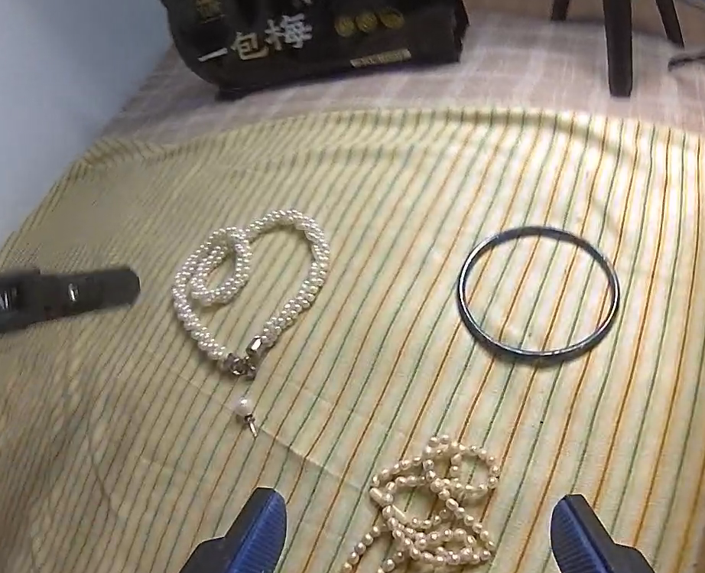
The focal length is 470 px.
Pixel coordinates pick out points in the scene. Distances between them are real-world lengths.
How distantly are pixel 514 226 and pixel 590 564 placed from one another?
166mm

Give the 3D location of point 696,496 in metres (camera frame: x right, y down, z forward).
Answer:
(0.118, 0.068, 0.117)

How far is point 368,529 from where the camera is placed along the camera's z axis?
0.510ft

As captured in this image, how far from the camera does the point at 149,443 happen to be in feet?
0.707

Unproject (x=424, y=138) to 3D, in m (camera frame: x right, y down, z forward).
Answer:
(0.040, -0.089, 0.268)

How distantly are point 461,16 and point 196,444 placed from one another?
0.352 m

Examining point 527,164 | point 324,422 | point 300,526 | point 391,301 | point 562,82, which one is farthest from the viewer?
point 562,82

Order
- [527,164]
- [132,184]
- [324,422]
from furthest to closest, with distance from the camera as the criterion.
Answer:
[132,184] > [527,164] > [324,422]

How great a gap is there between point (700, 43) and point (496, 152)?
0.775 ft

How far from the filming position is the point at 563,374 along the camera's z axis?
162 mm

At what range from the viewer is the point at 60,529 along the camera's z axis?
20.9cm

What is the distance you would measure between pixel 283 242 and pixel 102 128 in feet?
1.367

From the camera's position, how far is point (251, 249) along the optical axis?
10.60 inches

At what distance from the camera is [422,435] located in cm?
16.8

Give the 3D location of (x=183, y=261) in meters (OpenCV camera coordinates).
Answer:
(-0.106, -0.019, 0.283)

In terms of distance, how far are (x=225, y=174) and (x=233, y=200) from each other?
35 millimetres

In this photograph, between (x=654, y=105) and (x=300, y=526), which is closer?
(x=300, y=526)

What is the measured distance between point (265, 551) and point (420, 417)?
94 mm

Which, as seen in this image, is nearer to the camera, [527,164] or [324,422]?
[324,422]

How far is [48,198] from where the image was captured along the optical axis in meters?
0.437

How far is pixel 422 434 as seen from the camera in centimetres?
16.9

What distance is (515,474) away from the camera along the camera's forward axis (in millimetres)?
148

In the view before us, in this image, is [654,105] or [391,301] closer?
[391,301]
